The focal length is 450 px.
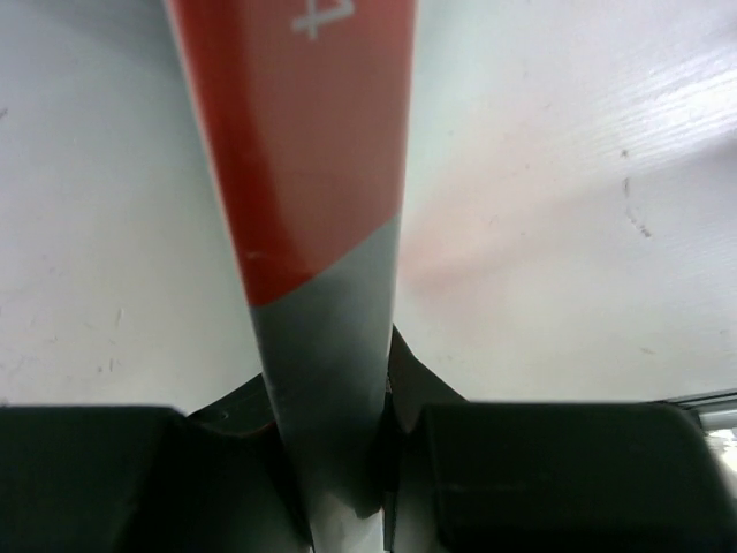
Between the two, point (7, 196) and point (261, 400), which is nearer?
point (261, 400)

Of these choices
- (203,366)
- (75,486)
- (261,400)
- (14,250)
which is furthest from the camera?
(203,366)

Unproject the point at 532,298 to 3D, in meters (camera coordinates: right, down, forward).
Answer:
(0.119, 0.012, 0.332)

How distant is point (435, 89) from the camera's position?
337 millimetres

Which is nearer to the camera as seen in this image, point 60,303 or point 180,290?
point 60,303

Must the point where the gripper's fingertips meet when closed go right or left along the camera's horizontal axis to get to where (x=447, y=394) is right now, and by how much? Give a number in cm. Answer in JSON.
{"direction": "right", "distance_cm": 2.1}

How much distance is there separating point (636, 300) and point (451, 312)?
12.9 cm

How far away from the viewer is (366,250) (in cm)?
6.3

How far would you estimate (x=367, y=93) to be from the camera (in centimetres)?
5.1

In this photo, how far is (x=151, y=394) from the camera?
36.6cm

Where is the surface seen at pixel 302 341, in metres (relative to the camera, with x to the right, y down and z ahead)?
(-0.010, 0.008, 0.065)

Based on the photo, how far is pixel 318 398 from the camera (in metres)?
0.071

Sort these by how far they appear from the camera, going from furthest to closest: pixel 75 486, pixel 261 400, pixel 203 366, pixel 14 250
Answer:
pixel 203 366 → pixel 14 250 → pixel 261 400 → pixel 75 486

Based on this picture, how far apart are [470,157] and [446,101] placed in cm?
4.5

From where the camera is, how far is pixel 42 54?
370 mm

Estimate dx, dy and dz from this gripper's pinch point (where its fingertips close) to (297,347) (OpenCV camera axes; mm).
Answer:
(-5, -7, -85)

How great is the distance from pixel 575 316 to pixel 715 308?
0.084m

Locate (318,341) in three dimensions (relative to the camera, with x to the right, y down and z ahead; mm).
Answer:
(-8, 9, 66)

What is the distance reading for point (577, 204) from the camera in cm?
31.0

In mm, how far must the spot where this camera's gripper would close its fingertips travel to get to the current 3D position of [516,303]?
220

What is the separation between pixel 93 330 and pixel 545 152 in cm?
35.8

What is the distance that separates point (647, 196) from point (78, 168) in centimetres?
43.1

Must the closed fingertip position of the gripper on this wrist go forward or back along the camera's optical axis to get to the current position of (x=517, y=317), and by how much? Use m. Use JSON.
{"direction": "forward", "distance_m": 0.189}

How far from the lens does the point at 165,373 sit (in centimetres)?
38.1

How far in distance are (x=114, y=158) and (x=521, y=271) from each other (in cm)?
36.1

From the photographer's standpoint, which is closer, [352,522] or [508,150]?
[352,522]

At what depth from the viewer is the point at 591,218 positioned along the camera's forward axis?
1.009 feet
